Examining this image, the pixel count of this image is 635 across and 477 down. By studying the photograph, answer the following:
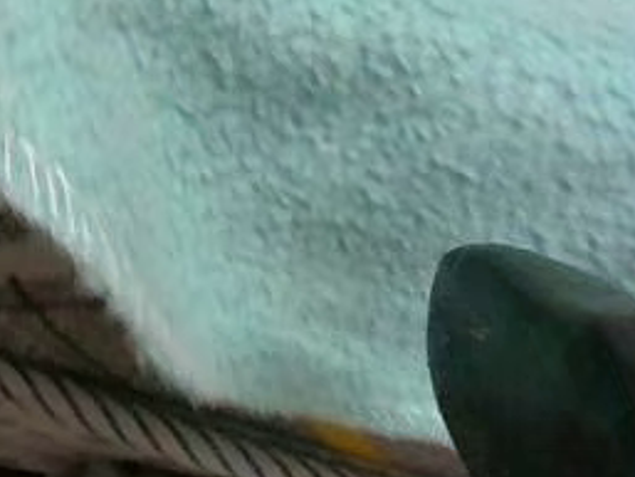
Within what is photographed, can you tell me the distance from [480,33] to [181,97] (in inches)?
1.35

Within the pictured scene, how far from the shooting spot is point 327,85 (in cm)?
11.1

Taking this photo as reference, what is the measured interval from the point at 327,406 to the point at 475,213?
0.029 m

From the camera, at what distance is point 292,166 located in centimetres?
11.3

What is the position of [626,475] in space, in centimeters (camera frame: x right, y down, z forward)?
(2.1, 1.6, 7.3)

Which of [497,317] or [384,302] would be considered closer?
[497,317]

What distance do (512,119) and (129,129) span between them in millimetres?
43

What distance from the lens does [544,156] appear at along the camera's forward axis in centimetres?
12.0

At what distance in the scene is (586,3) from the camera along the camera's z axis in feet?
0.429

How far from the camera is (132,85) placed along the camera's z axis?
10.4 centimetres

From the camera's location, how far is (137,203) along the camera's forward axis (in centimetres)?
10.4

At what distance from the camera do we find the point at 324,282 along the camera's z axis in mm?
118

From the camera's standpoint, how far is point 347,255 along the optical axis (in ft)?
0.385

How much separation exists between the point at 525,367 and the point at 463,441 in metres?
0.017

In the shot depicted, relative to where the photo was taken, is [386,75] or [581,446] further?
[386,75]

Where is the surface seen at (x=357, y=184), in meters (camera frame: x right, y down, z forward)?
(0.004, -0.006, 0.115)

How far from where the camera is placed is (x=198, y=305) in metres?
0.112

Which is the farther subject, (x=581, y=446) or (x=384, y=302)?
(x=384, y=302)

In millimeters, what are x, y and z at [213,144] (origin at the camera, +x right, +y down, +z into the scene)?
(-11, -10, 110)
